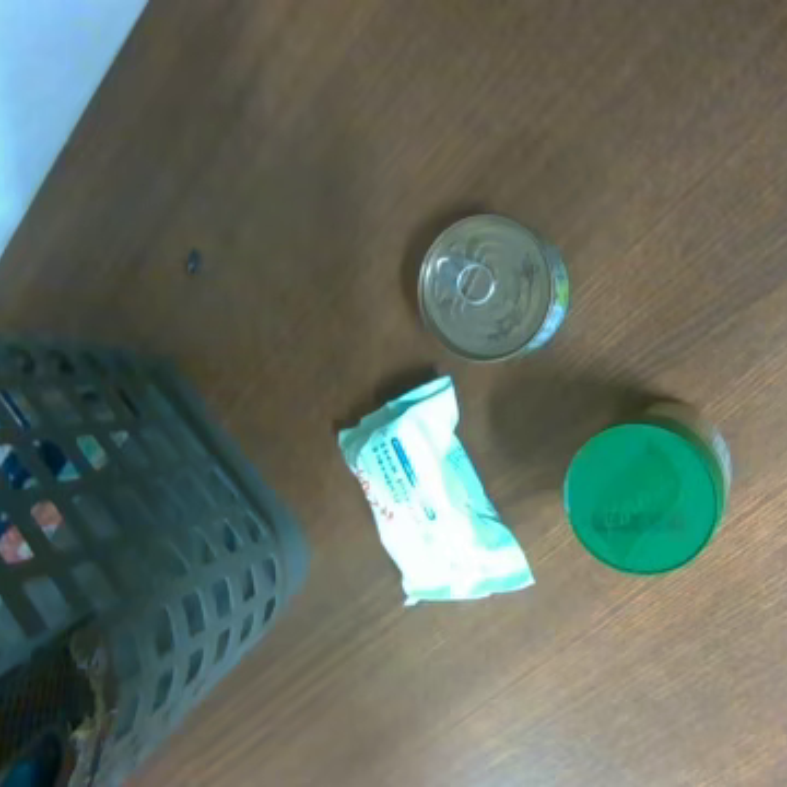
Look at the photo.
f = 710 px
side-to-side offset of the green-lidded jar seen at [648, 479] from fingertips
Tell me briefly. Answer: 6.9 cm to the right or so.
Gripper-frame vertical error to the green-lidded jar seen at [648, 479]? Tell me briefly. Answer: Go 8.6 cm down.
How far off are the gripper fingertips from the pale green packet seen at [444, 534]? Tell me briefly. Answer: Roughly 29.2 cm.
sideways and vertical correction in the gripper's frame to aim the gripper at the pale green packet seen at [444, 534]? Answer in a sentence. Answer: Move the gripper 2.0 cm to the left and 15.8 cm down.
